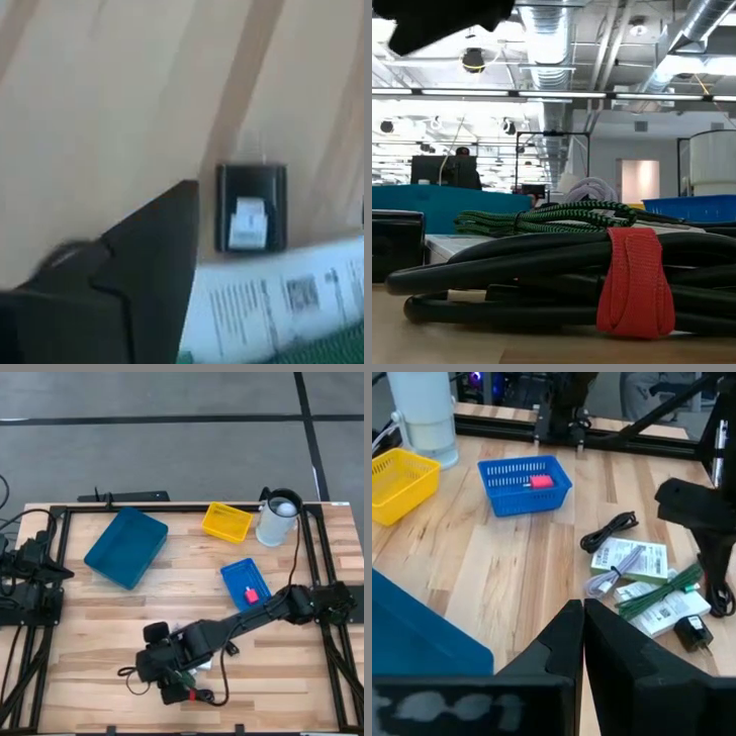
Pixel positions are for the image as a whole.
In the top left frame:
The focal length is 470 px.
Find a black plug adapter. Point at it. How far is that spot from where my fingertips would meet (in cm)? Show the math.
Where the fingertips would meet: pixel (284, 197), depth ≈ 10.9 cm
Black plug adapter: pixel (249, 209), depth ≈ 19.6 cm
Ahead = object depth − fingertip depth = 19.6 − 10.9 = 8.7 cm
Right of the fingertips ≈ -0.6 cm
Down from the fingertips ≈ 2.0 cm
Distance = √(ahead² + right² + down²) = √(8.7² + (-0.6)² + 2.0²) = 8.9 cm
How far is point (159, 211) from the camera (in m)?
0.086
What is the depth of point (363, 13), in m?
0.250
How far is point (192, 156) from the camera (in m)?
0.231
